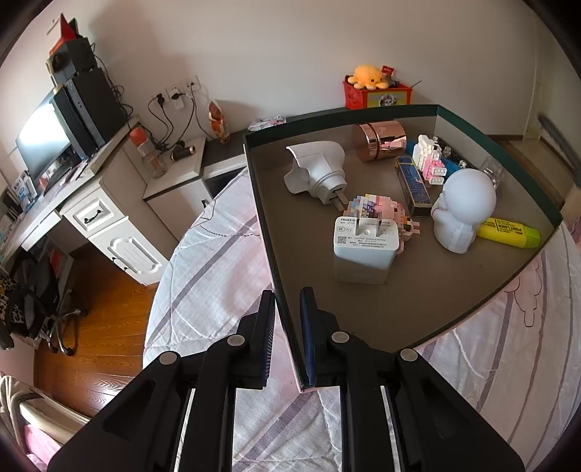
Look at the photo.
What margin of depth does the spot at pixel <239, 301> have over the spot at pixel <305, 317>, in cm? Answer: About 7.1 cm
how far away is the spot at pixel <234, 237> from the camera in this shot
Answer in cm. Answer: About 20.8 cm
Is the spot at pixel <284, 62> farther from the camera than the spot at pixel <329, 198>? Yes or no? Answer: Yes
distance from camera to the spot at pixel <348, 367>, in cm? Answer: About 6.3 cm
What depth does the camera see the spot at pixel <158, 264> at, in cm? Answer: About 96.3 cm
